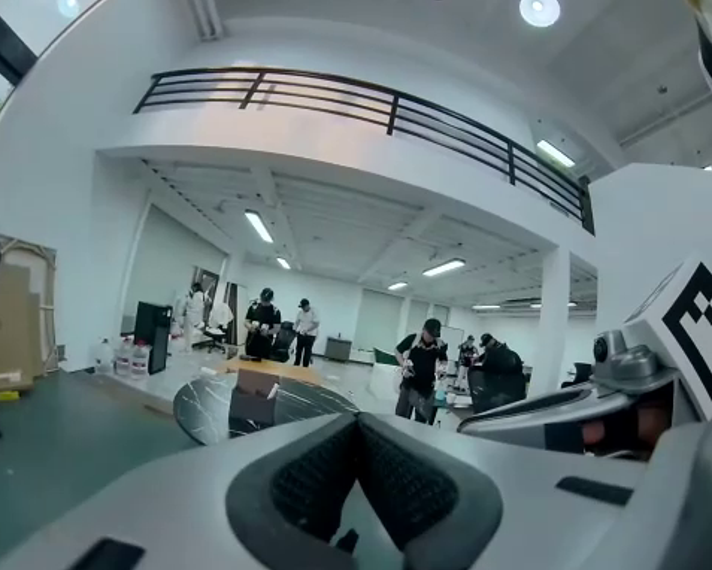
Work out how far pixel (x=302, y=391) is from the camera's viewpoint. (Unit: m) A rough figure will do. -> 1.2 m
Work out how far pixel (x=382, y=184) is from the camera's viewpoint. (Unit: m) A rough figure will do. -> 2.1 m
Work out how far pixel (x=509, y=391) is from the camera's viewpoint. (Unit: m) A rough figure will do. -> 1.4 m
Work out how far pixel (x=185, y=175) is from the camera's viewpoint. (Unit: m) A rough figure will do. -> 2.7 m
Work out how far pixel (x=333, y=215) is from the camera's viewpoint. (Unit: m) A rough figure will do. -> 3.5 m
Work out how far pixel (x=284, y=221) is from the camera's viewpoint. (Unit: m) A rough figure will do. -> 4.0 m
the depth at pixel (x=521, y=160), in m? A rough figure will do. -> 2.5 m
